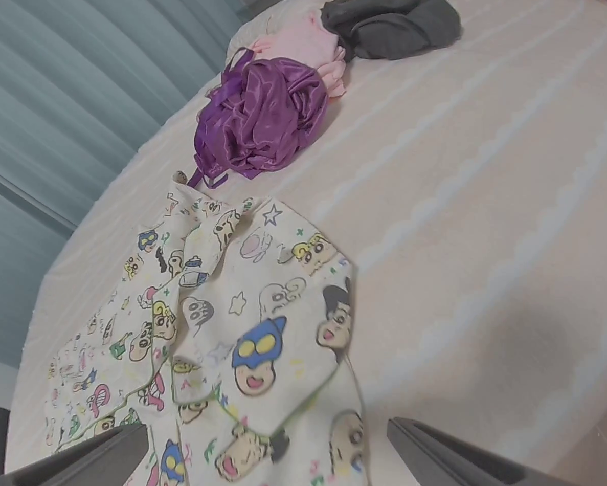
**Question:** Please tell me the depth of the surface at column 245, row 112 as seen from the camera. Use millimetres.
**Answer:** 338 mm

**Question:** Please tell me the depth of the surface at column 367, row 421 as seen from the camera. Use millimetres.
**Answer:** 134 mm

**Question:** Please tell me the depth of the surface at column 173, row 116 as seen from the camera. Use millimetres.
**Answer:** 1021 mm

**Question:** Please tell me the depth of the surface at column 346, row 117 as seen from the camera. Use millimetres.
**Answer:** 336 mm

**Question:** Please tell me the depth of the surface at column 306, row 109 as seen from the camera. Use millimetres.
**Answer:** 339 mm

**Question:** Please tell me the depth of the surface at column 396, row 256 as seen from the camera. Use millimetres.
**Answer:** 192 mm

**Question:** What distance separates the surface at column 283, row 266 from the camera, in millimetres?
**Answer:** 235 mm

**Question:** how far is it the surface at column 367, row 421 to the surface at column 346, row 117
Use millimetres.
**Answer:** 333 mm

